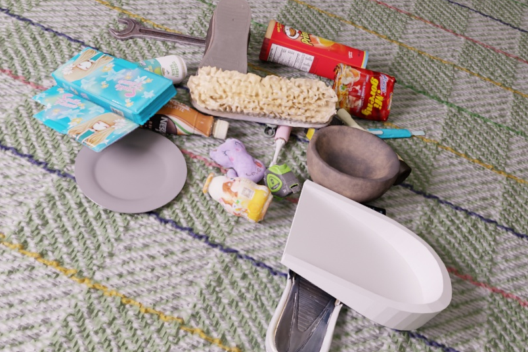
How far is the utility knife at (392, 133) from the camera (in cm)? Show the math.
Opposite edges: (369, 132), (424, 132)
Actual size parallel to the image plane ≈ 11.0 cm
Apparent size = 424 − 369 = 55 px
Focal length ≈ 600 px
Depth = focal length × actual size / apparent size = 600 × 11.0 / 55 = 120.0 cm
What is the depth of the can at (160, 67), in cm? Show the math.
Opposite edges: (139, 61), (181, 81)
Actual size parallel to the image plane ≈ 8.8 cm
Apparent size = √((181 − 139)² + (81 − 61)²) = 47 px
Depth = focal length × actual size / apparent size = 600 × 8.8 / 47 = 112.3 cm
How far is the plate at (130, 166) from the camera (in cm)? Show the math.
Opposite edges: (74, 171), (187, 171)
Actual size parallel to the image plane ≈ 18.4 cm
Apparent size = 187 − 74 = 113 px
Depth = focal length × actual size / apparent size = 600 × 18.4 / 113 = 97.7 cm
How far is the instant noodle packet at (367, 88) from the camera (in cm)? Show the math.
Opposite edges: (332, 85), (391, 99)
Actual size parallel to the image plane ≈ 12.2 cm
Apparent size = √((391 − 332)² + (99 − 85)²) = 61 px
Depth = focal length × actual size / apparent size = 600 × 12.2 / 61 = 120.0 cm
